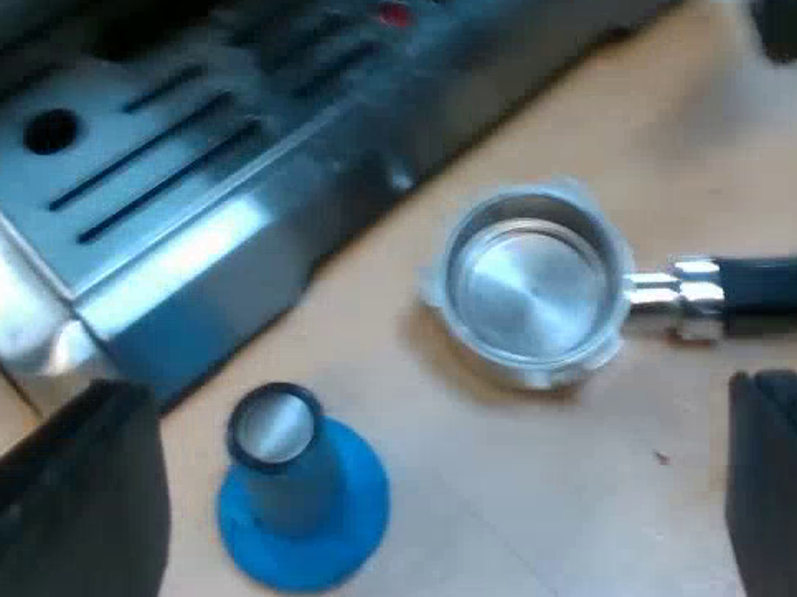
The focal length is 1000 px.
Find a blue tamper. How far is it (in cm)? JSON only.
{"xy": [297, 485], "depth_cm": 25.0}
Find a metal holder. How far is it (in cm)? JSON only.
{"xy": [533, 287], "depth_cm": 32.3}
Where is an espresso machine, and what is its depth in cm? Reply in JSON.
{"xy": [221, 193], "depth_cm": 29.9}
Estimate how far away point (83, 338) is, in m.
0.277
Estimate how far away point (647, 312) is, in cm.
32.2
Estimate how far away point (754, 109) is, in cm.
38.6
